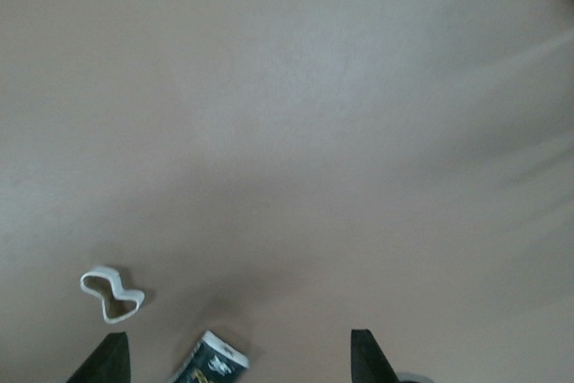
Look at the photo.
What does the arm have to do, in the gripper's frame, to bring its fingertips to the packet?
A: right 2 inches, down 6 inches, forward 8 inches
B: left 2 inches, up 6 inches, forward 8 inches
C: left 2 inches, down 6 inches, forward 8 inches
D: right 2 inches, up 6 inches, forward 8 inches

C

